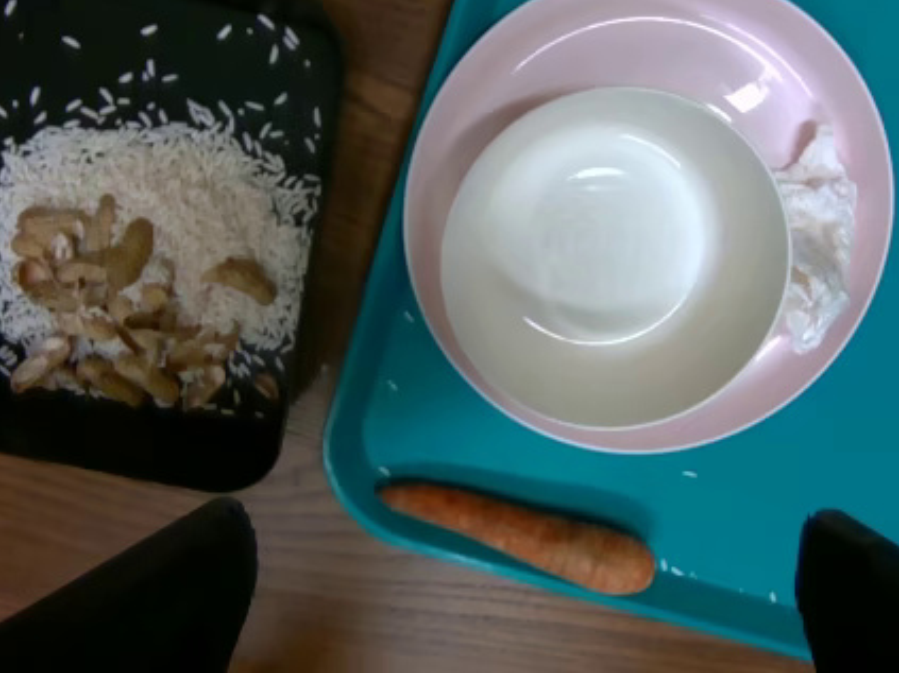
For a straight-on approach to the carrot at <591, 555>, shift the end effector three centimetres right and sixteen centimetres down.
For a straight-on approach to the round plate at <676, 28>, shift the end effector six centimetres right and five centimetres up.
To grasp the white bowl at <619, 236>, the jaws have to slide right.
